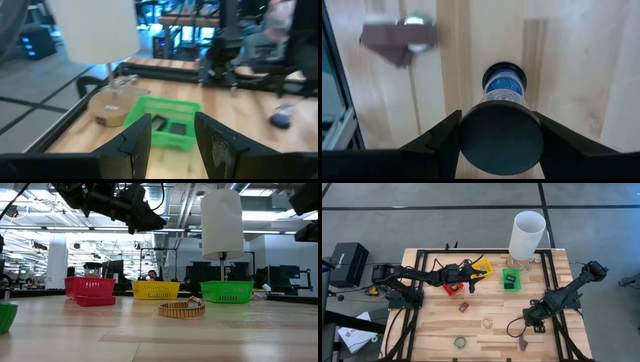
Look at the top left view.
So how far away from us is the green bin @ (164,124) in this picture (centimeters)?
The camera is 38.8 centimeters from the green bin @ (164,124).
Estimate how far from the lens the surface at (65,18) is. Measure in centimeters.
26.9 centimeters, roughly.
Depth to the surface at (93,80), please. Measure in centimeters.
Close to 52.1 centimeters.
